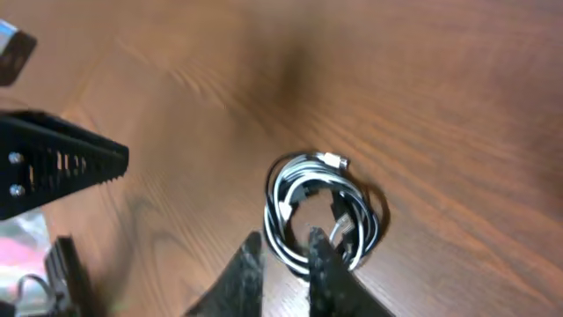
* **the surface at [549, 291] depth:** 18 centimetres.
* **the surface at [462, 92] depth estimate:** 24 centimetres.
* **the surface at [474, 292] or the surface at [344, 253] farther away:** The surface at [344, 253].
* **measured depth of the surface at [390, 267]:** 24 centimetres.
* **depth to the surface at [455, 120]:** 24 centimetres.
